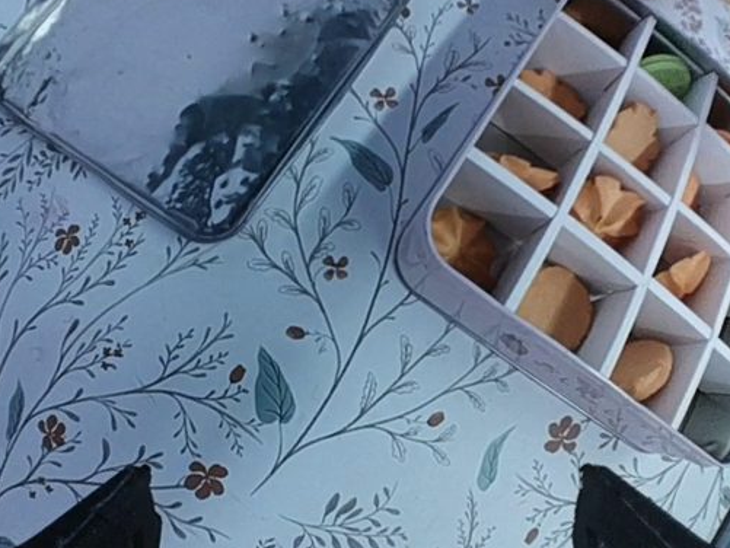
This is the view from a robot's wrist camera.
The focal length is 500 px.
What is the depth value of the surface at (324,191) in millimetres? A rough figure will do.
about 221 millimeters
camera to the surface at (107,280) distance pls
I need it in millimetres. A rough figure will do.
about 204 millimeters
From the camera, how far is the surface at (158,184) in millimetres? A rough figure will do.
about 211 millimeters
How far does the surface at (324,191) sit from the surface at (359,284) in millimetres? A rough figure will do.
about 45 millimeters
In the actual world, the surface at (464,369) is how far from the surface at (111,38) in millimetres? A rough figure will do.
about 244 millimeters
